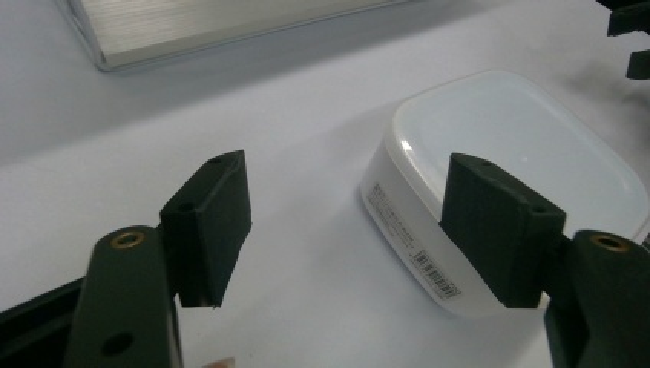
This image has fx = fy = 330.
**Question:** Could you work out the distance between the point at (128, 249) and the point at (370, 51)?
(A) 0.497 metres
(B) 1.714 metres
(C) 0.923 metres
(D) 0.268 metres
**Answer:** (D) 0.268 metres

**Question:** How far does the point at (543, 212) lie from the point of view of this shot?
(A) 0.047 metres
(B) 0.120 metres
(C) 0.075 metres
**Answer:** (C) 0.075 metres

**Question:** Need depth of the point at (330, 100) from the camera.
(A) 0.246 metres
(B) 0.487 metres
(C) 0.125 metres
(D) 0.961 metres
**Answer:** (A) 0.246 metres

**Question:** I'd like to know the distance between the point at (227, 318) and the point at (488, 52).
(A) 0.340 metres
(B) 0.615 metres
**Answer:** (A) 0.340 metres

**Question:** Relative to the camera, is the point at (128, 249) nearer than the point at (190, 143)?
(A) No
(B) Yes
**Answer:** (B) Yes

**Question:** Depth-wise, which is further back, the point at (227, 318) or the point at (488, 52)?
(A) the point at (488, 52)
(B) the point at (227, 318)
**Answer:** (A) the point at (488, 52)

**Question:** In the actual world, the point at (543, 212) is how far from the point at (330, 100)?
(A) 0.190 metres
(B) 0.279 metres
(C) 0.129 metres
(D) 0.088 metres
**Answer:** (A) 0.190 metres

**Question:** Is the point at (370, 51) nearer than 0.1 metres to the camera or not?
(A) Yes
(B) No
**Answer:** (B) No

